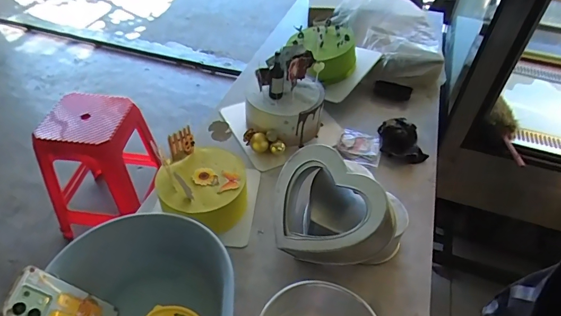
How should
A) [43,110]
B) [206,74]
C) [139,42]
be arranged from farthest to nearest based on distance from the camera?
[139,42], [206,74], [43,110]

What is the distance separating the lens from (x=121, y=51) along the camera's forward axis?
2452mm

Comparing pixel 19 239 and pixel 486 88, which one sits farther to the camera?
pixel 19 239

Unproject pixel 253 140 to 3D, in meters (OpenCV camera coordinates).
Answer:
(-0.063, -0.042, 0.896)

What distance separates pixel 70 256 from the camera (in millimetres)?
595

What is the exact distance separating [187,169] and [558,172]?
3.164 feet

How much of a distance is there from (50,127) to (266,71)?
76.9cm

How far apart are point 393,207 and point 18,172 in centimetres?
175.5

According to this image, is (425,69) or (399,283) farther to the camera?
(425,69)

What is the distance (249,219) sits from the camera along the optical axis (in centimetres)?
76.4

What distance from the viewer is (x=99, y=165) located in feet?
4.101

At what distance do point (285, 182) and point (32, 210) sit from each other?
53.98 inches

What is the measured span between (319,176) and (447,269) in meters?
0.882

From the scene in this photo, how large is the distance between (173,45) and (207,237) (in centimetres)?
235.0

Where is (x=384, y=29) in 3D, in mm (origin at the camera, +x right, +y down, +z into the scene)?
(333, -411, 1209)

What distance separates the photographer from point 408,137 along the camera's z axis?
946 millimetres

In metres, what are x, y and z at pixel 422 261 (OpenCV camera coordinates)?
(0.276, 0.201, 0.731)

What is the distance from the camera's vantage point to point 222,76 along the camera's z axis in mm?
2342

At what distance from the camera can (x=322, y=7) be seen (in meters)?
1.367

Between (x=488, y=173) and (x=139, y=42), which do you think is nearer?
(x=488, y=173)

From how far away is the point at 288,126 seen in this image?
87.9 centimetres

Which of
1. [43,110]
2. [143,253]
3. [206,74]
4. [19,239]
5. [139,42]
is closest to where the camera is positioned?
[143,253]

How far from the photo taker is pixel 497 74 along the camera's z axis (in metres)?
0.898
